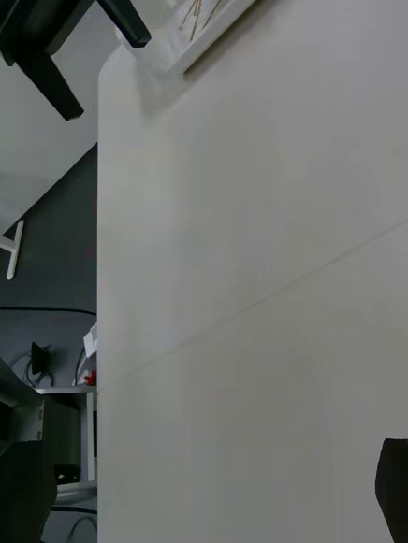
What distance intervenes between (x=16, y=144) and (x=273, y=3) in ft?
8.102

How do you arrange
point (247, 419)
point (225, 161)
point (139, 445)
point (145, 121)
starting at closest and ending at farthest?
point (247, 419), point (139, 445), point (225, 161), point (145, 121)

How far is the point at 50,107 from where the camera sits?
2374 millimetres

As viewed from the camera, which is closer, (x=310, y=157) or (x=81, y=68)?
(x=310, y=157)

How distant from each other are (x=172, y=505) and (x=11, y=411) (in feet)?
1.347

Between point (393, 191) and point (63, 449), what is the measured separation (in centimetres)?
63.7

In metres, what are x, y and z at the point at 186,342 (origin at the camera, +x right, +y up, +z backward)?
(-0.018, -0.075, -0.390)

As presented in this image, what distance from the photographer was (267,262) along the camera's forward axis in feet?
1.189

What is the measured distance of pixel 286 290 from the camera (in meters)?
0.335

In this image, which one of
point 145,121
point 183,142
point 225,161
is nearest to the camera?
point 225,161

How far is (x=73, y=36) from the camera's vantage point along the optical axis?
6.774 ft

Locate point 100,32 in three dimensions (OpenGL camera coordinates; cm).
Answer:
(-59.0, 137.0, -207.8)

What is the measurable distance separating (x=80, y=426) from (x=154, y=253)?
412 mm

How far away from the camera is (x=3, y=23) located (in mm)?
281

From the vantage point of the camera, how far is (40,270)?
8.227 feet

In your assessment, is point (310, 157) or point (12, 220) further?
point (12, 220)

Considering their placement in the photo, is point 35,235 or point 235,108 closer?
point 235,108

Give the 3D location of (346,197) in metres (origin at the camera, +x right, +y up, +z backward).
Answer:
(0.130, 0.067, -0.332)

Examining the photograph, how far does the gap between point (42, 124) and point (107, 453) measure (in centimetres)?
256.7

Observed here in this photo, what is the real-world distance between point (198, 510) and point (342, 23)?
53.8cm

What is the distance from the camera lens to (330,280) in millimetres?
311

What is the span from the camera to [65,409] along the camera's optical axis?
2.194 feet

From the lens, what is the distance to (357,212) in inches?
12.58
